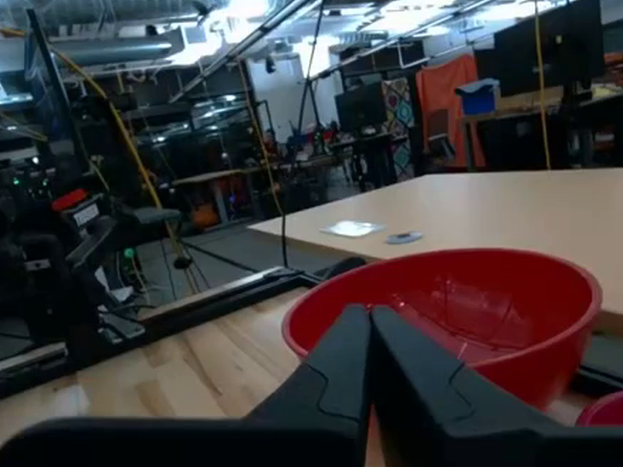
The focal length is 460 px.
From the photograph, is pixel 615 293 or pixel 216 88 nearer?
pixel 615 293

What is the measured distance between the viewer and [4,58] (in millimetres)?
4865

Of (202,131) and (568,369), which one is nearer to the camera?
(568,369)

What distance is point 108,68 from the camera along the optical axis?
596.8 centimetres

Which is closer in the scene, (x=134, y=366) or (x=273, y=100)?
(x=134, y=366)

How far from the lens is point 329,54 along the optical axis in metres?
6.173

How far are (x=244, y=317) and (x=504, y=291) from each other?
1.529ft

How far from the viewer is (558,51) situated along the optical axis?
2.797 m

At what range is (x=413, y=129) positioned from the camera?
5011 millimetres

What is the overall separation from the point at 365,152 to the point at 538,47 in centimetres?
252.4

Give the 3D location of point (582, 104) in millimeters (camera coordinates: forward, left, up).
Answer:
(2761, -1647, 784)

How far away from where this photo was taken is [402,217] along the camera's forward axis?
107.6 cm

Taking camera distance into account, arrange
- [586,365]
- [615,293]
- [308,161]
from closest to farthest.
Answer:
[586,365]
[615,293]
[308,161]

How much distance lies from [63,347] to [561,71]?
10.083 feet

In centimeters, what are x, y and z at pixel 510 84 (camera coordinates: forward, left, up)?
(314.6, -136.7, 102.4)

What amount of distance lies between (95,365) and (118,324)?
0.105m

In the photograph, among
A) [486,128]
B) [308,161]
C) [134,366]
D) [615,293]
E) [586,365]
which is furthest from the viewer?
[308,161]

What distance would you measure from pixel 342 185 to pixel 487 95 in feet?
6.958

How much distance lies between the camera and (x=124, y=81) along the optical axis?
613.0cm

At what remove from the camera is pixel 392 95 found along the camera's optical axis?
518.8 cm

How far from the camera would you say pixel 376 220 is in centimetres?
109.6

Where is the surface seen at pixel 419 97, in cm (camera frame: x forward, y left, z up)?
(498.1, -116.9, 147.2)

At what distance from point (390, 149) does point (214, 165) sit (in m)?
2.289
